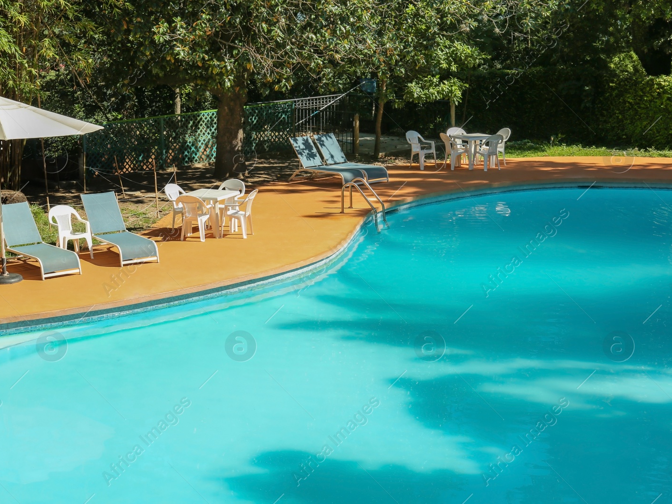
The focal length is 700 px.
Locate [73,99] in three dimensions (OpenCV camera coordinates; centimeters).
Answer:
(-684, -397, 1826)

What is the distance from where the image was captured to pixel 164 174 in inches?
628

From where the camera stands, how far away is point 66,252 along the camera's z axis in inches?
330

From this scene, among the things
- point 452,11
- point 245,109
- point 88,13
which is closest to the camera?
point 88,13

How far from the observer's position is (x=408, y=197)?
13.0 m

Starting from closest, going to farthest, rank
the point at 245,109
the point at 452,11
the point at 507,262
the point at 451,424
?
1. the point at 451,424
2. the point at 507,262
3. the point at 452,11
4. the point at 245,109

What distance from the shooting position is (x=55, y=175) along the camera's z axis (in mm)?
14603

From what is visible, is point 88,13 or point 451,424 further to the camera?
point 88,13

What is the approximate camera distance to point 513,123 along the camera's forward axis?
70.1 feet

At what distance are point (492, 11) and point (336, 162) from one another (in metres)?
7.01

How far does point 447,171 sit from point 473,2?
384 centimetres

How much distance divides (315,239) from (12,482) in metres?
5.66

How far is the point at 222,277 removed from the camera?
8.24 m

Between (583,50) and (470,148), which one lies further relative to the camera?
(583,50)

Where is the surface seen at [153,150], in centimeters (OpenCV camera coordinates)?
(-420, -233, 1609)

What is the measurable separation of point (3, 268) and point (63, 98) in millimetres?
11385

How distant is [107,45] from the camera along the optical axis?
13.5 meters

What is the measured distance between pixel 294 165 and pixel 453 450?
12.8m

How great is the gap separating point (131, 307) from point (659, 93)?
1646 centimetres

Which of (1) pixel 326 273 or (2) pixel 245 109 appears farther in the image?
(2) pixel 245 109

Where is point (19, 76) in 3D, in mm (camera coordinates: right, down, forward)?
(-5093, -2824, 11245)

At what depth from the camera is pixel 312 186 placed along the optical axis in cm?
1436

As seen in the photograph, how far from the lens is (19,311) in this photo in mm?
7079
